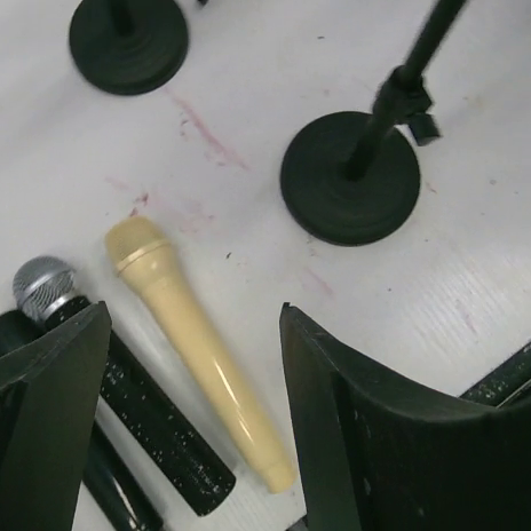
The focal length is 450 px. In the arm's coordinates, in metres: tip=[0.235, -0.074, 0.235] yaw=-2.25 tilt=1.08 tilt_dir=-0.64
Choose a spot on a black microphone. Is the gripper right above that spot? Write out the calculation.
Black microphone: at (48, 296)
Going straight down, the gripper lands at: (224, 339)
Gap right in the picture ≈ -0.130 m
Gap up in the picture ≈ 0.030 m
Picture right, in the arm's axes = (cos(yaw), sin(yaw)) = (cos(-2.25), sin(-2.25)) = (-0.628, -0.778)
Picture up, in the arm's axes = (-sin(yaw), cos(yaw)) = (0.778, -0.628)
Move = gap right * picture right + gap up * picture up = -0.130 * (-0.628, -0.778) + 0.030 * (0.778, -0.628) = (0.105, 0.082) m
Target = tip + move = (0.235, -0.074) + (0.105, 0.082) = (0.340, 0.008) m
Length of the move = sqrt(0.105^2 + 0.082^2) = 0.133 m
Lined up (within 0.02 m)? 0.133 >= 0.02, so no
